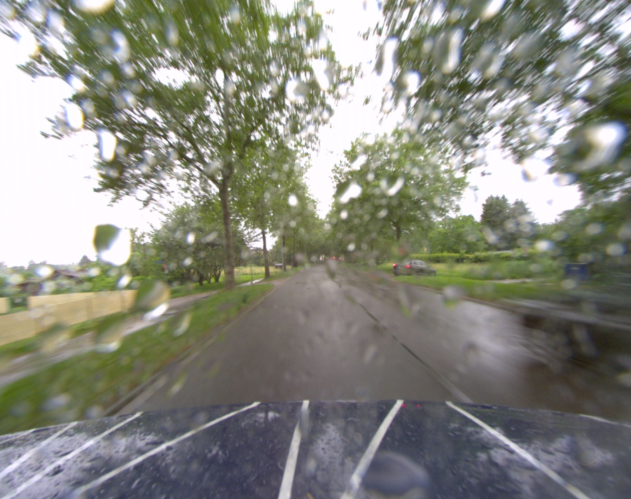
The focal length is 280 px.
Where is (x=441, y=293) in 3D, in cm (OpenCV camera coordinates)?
(540, 189, 1206)

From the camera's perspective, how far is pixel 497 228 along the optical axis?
219ft

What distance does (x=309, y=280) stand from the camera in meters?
23.4

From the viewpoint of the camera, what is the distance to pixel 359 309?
29.5 ft

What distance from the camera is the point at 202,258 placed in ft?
96.1

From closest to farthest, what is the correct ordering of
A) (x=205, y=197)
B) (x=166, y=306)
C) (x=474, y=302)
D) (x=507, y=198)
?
(x=474, y=302)
(x=205, y=197)
(x=166, y=306)
(x=507, y=198)

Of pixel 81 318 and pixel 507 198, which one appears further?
pixel 507 198

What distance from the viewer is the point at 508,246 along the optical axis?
65501mm

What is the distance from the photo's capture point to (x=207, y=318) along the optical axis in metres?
7.65

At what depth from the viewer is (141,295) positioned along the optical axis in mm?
17245

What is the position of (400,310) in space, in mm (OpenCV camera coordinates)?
(2641, 1921, 8735)

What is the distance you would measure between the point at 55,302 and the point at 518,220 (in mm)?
79608

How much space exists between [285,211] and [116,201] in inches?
973

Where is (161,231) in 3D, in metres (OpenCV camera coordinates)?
(-14.99, -1.75, 26.56)

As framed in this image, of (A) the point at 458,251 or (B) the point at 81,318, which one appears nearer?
(B) the point at 81,318

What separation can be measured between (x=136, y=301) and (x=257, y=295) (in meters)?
9.43

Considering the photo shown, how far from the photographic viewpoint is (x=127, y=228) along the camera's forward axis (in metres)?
54.5

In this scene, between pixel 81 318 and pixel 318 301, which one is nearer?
pixel 318 301

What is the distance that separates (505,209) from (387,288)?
241 ft

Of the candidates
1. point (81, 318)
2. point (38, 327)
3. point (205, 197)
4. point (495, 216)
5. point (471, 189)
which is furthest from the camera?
point (495, 216)

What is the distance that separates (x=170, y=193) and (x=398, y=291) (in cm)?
1132

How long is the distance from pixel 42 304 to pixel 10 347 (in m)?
10.3

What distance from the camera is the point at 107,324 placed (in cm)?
1375
